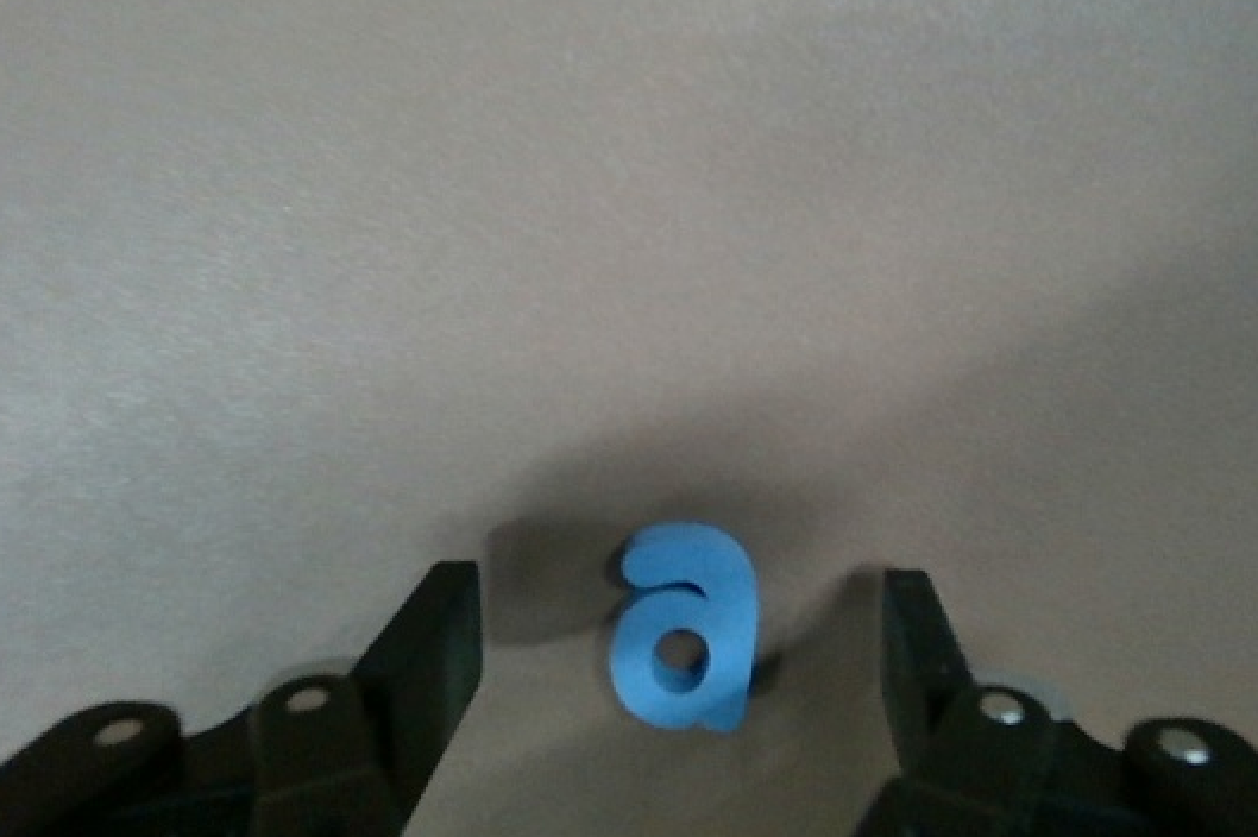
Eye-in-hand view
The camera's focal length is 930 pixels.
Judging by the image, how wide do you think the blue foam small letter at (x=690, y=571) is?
2.2 cm

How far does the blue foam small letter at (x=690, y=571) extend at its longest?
3.4 cm

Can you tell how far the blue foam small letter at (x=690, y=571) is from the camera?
15.0 cm

